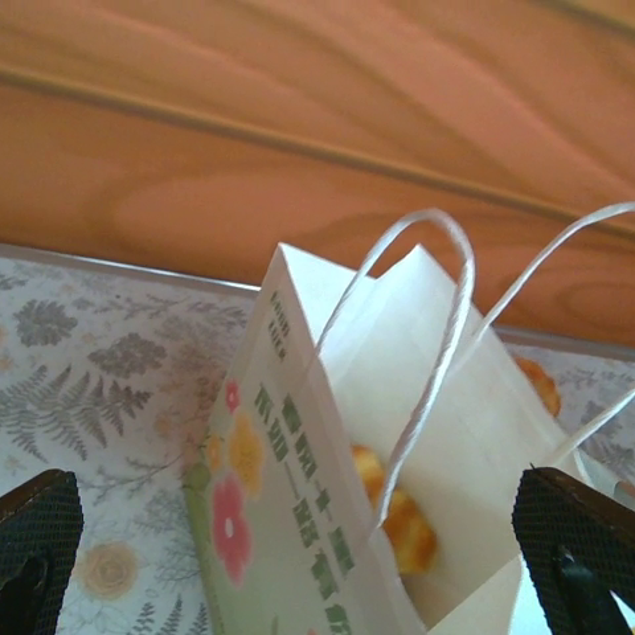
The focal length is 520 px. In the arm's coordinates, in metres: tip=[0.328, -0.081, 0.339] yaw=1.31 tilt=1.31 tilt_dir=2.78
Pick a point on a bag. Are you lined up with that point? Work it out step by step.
Bag: pixel (343, 347)
Spot straight below the gripper: below the image
Offset right in the image ≈ 0.085 m
Offset up in the image ≈ 0.192 m
Image right, in the arm's axes = (cos(yaw), sin(yaw)) = (cos(1.31), sin(1.31)) = (0.258, 0.966)
Image up, in the arm's axes = (-sin(yaw), cos(yaw)) = (-0.966, 0.258)
Move = offset right · image right + offset up · image up = 0.085 · (0.258, 0.966) + 0.192 · (-0.966, 0.258) = (-0.164, 0.132) m
New position = tip + move = (0.328, -0.081) + (-0.164, 0.132) = (0.164, 0.051) m
Length of the move = √((-0.164)² + 0.132²) = 0.211 m
Lined up (within 0.02 m)? 0.211 ≥ 0.02, so no
